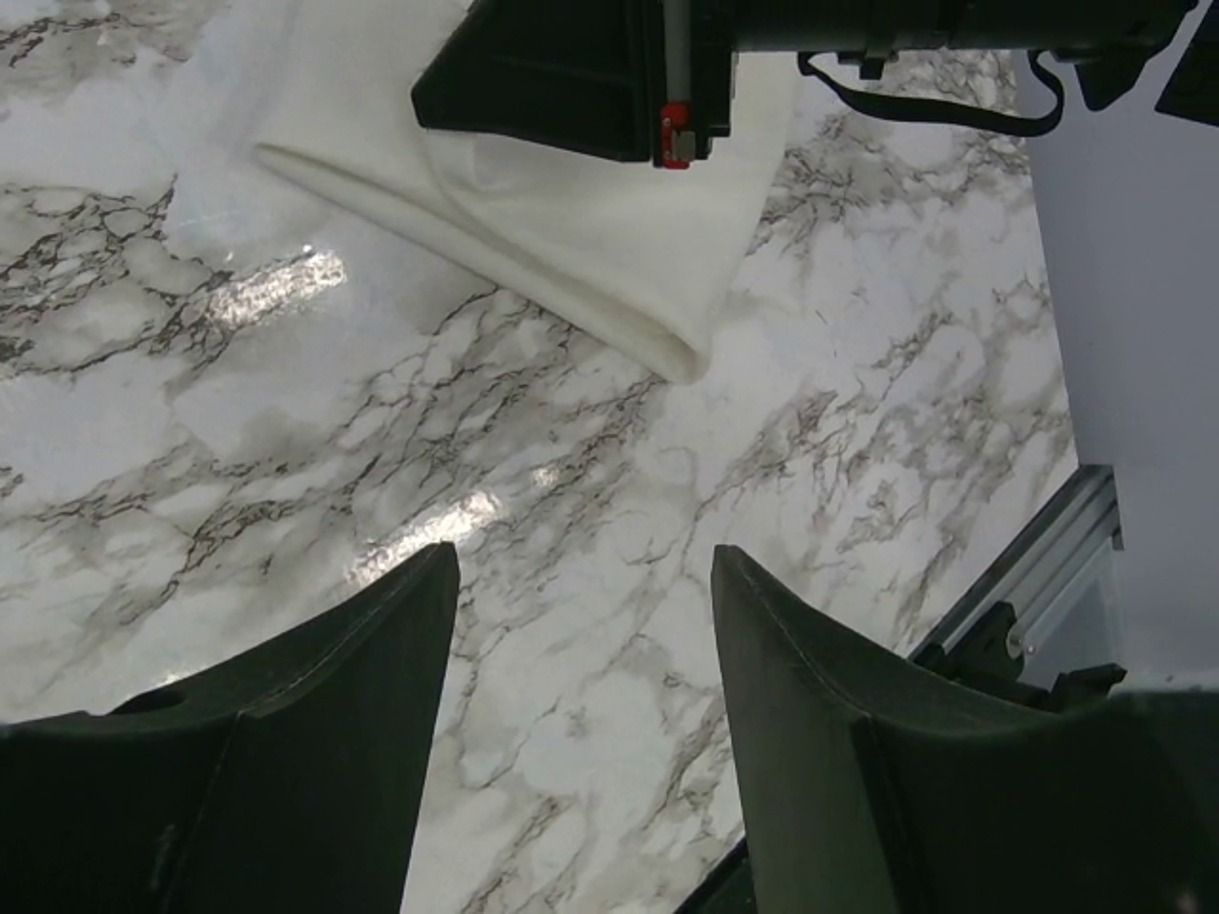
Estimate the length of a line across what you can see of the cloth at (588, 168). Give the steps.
True size ≈ 22.1 cm
Endpoints: (288, 61), (753, 227)
Apparent size = √((753 − 288)² + (227 − 61)²) = 494 px
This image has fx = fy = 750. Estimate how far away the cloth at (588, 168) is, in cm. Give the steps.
Depth = focal length × true size / apparent size = 750 × 22.1 / 494 = 33.6 cm
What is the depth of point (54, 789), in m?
0.05
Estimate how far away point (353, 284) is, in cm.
28.9
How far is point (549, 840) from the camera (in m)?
0.36
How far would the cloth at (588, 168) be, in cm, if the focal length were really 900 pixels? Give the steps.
Depth = focal length × true size / apparent size = 900 × 22.1 / 494 = 40.3 cm
